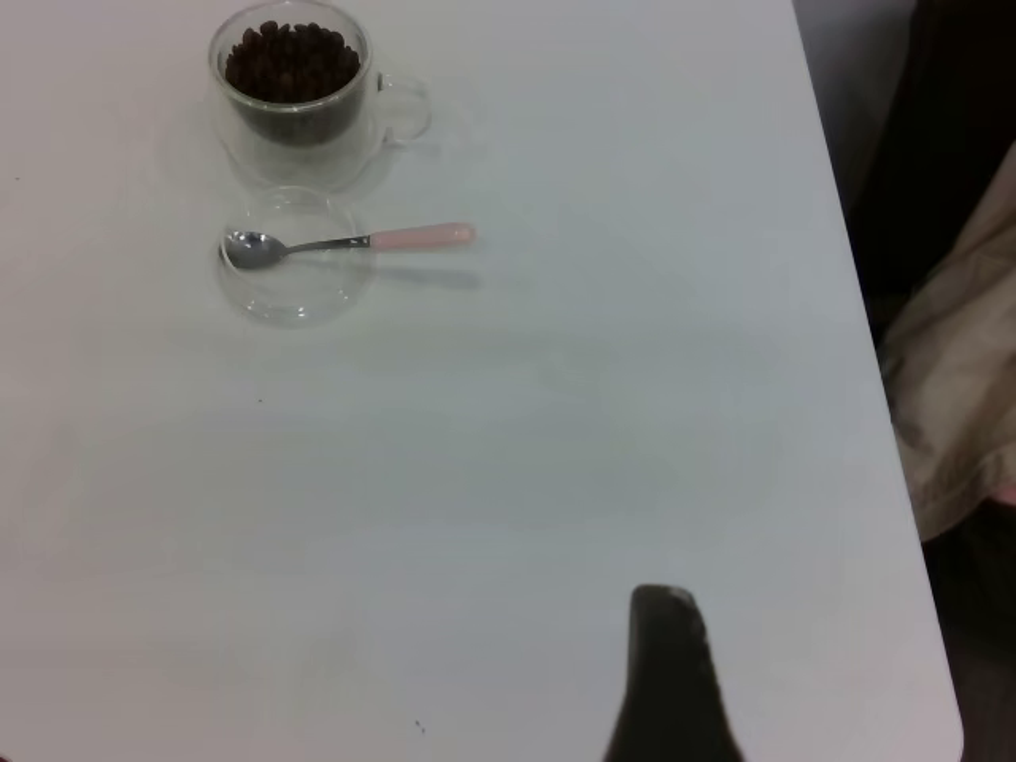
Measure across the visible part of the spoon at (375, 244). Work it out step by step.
Actual span ≈ 13.9 cm
Opposite edges: (226, 250), (469, 241)
Apparent span = √((469 − 226)² + (250 − 241)²) = 243 px
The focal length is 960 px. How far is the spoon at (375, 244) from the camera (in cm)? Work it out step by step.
Depth = focal length × actual span / apparent span = 960 × 13.9 / 243 = 54.9 cm
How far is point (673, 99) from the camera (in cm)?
63.5
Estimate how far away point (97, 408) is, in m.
0.507
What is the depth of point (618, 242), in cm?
57.6
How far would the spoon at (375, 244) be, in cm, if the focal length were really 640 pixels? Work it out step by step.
Depth = focal length × actual span / apparent span = 640 × 13.9 / 243 = 36.6 cm
